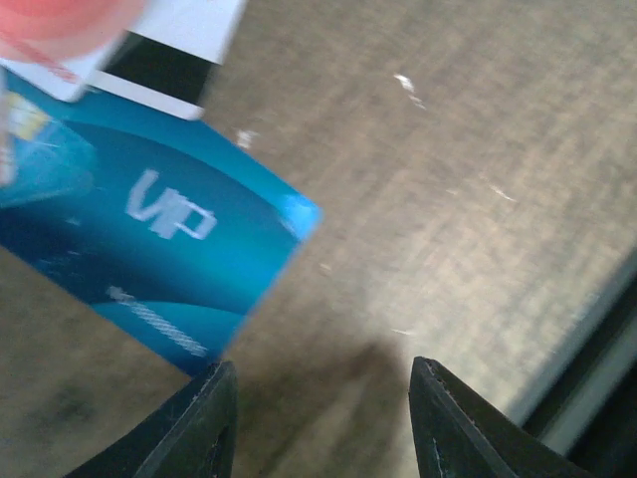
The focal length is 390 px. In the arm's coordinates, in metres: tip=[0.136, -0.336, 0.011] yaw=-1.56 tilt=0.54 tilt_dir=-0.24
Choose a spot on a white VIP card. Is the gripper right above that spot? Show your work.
White VIP card: at (166, 59)
Where the gripper would land: (321, 378)
Offset right in the image ≈ -0.040 m
Offset up in the image ≈ 0.082 m
Image right, in the arm's axes = (cos(yaw), sin(yaw)) = (cos(-1.56), sin(-1.56)) = (0.011, -1.000)
Image up, in the arm's axes = (-sin(yaw), cos(yaw)) = (1.000, 0.011)
Move = offset right · image right + offset up · image up = -0.040 · (0.011, -1.000) + 0.082 · (1.000, 0.011) = (0.082, 0.041) m
New position = tip + move = (0.136, -0.336) + (0.082, 0.041) = (0.218, -0.295) m
Length of the move = √(0.082² + 0.041²) = 0.092 m
Lined up (within 0.02 m)? 0.092 ≥ 0.02, so no
